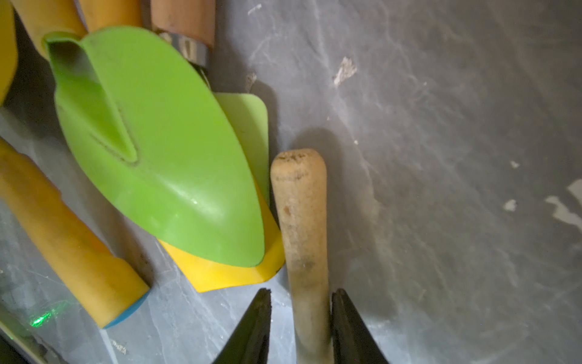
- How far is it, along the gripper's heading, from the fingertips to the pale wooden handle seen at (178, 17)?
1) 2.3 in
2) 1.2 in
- 2
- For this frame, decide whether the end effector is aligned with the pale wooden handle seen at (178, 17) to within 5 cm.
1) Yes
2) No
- 2
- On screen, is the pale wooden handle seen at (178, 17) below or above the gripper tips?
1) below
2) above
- 2
